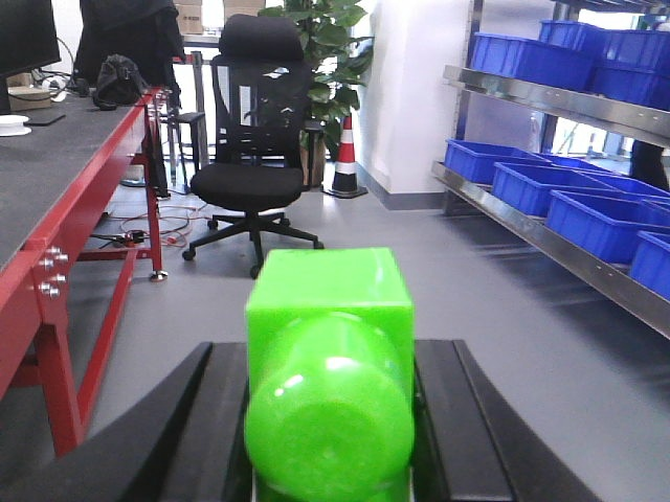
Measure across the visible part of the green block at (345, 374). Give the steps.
True span ≈ 2.8 cm
Opposite edges: (248, 374), (414, 374)
Span in pixels = 414 − 248 = 166 px
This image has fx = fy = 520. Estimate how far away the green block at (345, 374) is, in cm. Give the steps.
Depth = focal length × true span ÷ span in pixels = 520 × 2.8 ÷ 166 = 8.8 cm
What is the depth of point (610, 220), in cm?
184.0
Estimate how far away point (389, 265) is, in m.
0.11
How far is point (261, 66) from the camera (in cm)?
261.3
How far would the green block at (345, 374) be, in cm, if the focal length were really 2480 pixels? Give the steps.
Depth = focal length × true span ÷ span in pixels = 2480 × 2.8 ÷ 166 = 41.8 cm
